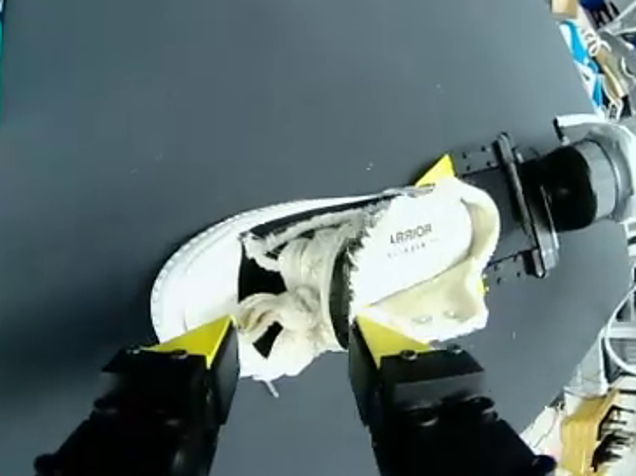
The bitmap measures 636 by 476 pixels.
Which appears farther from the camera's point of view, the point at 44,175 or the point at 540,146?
the point at 540,146

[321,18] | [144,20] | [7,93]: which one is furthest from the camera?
[321,18]

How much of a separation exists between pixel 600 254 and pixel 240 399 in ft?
1.799

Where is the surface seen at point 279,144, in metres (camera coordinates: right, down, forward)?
(-0.028, -0.068, 0.261)

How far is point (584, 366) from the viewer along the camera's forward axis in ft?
4.564

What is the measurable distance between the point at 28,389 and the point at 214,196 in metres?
0.192

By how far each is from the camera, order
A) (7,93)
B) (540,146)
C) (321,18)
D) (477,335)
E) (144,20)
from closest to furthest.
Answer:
(7,93), (144,20), (321,18), (477,335), (540,146)

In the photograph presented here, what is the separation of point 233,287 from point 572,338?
18.22 inches

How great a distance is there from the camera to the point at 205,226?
23.6cm

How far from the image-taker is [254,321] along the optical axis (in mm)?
181

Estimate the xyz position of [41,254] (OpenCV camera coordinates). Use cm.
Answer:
(-17.5, 1.7, 18.9)

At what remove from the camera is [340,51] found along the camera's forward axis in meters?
0.291

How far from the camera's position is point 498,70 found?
38.7 cm

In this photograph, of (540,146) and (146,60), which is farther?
(540,146)

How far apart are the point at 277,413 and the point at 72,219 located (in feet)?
0.632

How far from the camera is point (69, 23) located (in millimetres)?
197

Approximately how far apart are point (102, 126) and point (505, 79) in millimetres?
441

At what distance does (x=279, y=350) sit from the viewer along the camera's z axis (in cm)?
19.2

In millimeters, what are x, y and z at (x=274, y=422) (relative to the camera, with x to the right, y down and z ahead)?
(-29, 135, 244)

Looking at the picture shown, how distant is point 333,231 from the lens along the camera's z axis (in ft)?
0.633

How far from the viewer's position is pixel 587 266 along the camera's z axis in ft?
1.435

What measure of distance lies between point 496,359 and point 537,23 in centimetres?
53.3

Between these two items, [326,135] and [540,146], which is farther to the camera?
[540,146]
